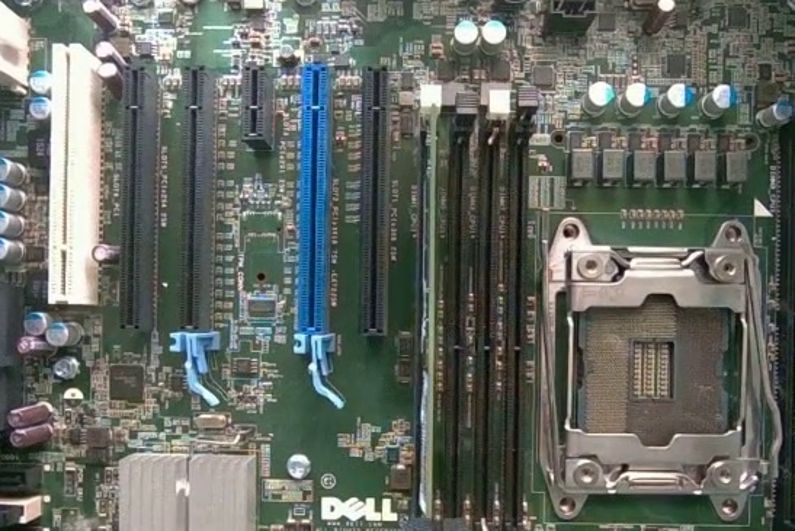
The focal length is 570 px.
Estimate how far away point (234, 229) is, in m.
0.201
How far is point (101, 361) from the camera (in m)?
0.202
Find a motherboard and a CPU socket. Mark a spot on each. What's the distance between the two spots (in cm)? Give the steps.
Motherboard: pixel (381, 252), depth ≈ 19.6 cm
CPU socket: pixel (648, 349), depth ≈ 19.6 cm
Gap across the image ≈ 9.8 cm
Depth gap = 19.6 - 19.6 = 0.0 cm
Straight-line distance = √(gap across the image² + depth gap²) = √(9.8² + 0.0²) = 9.8 cm
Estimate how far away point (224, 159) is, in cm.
20.1
